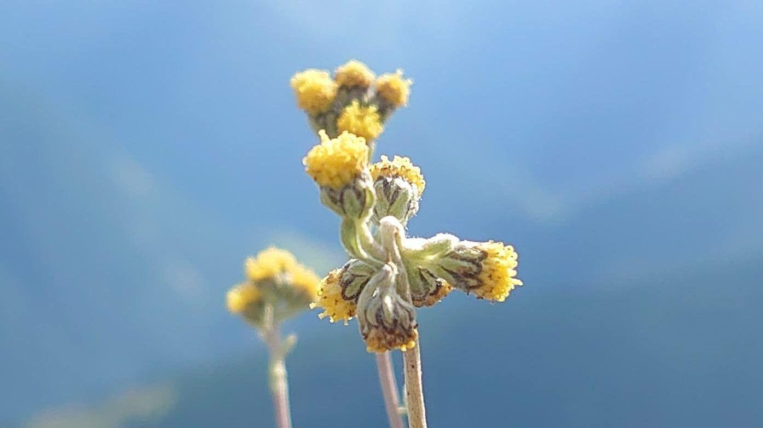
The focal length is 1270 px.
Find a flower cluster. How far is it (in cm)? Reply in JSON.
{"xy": [385, 216], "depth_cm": 8.3}
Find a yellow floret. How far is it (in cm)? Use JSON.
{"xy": [336, 160], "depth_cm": 7.9}
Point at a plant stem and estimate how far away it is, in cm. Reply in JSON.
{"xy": [414, 387], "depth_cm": 7.2}
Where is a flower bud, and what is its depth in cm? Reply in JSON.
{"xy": [386, 315], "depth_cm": 7.4}
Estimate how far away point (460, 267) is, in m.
0.079
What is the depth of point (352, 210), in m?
0.078
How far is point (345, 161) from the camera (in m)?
0.079
